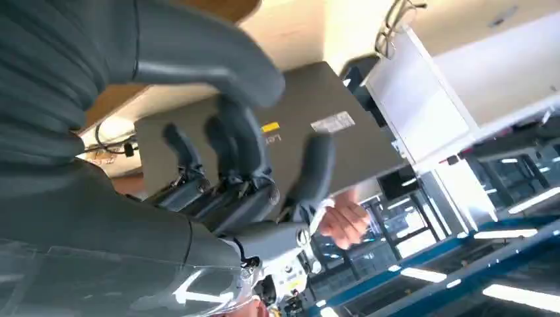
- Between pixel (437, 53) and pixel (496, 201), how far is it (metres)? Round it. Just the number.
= 5.87
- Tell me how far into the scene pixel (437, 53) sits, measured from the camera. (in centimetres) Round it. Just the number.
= 75
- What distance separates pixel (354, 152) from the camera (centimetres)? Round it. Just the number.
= 42
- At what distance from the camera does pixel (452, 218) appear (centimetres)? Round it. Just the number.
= 535
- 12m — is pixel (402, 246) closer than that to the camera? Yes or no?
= yes
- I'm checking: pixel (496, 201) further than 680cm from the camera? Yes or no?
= no
